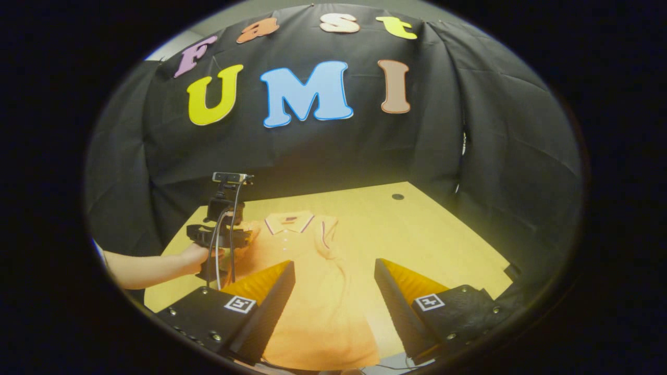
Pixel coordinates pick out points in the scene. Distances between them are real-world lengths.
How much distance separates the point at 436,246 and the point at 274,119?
29.08 inches

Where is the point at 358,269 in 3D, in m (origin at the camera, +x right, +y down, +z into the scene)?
(0.060, 0.209, 0.357)

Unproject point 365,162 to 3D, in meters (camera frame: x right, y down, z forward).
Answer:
(0.140, -0.148, 0.715)

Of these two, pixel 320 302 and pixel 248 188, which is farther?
pixel 248 188

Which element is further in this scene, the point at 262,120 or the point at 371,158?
the point at 371,158

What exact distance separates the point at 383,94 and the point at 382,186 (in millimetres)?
485

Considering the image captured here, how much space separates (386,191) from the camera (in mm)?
729

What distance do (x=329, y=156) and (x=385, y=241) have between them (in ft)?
1.42

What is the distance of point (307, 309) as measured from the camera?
0.26m

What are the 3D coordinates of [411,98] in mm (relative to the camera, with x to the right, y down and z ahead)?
(340, -469, 561)

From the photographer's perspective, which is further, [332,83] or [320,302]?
[332,83]

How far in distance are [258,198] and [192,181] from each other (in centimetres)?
37.1

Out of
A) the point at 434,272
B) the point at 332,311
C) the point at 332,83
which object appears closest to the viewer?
the point at 332,311

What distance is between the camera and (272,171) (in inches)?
25.96

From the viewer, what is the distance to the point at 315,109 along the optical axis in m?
0.56

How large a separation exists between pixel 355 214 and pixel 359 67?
0.66 m

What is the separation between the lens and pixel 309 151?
643 millimetres

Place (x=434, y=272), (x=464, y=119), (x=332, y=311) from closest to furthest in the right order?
(x=332, y=311), (x=434, y=272), (x=464, y=119)

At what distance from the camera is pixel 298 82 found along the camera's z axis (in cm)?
49.2

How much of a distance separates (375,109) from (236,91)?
58.3cm

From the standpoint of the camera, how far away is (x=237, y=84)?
45.2cm

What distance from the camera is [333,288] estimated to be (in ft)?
1.01

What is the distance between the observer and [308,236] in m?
0.48
